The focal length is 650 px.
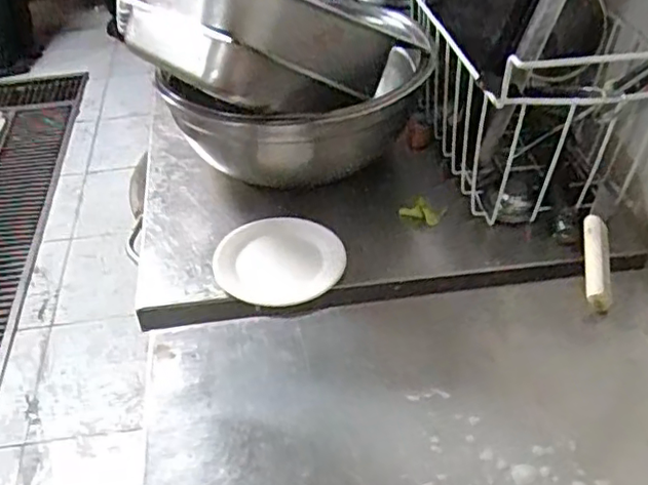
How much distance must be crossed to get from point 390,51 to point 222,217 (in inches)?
12.32

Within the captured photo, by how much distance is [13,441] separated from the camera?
5.173ft

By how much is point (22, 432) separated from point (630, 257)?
1.469m

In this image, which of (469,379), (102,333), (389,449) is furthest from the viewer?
(102,333)

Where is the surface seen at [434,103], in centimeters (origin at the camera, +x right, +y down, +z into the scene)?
(15.8, -19.9, 95.7)

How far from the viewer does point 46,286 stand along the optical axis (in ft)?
6.667

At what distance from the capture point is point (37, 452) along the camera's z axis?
156.1 cm

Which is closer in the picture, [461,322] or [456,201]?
[461,322]

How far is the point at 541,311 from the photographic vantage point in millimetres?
701

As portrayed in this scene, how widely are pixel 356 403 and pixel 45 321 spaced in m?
1.549

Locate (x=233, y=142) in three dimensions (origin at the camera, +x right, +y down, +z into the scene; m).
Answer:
(-0.110, -0.122, 0.791)

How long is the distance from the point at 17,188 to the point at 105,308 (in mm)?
1075

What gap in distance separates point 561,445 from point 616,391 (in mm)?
90

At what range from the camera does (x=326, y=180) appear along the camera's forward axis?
87.6cm

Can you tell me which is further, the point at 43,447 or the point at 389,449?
the point at 43,447

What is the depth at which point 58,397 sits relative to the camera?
1.665 m

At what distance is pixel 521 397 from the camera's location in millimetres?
622

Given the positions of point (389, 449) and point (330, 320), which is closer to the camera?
point (389, 449)

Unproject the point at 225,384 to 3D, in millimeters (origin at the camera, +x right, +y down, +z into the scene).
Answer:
(-96, 138, 630)

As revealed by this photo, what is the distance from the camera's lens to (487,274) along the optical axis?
748 mm

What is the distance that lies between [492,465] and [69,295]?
164.0cm

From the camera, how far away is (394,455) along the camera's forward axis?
57.0cm

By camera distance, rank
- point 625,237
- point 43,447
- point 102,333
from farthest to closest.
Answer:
point 102,333, point 43,447, point 625,237
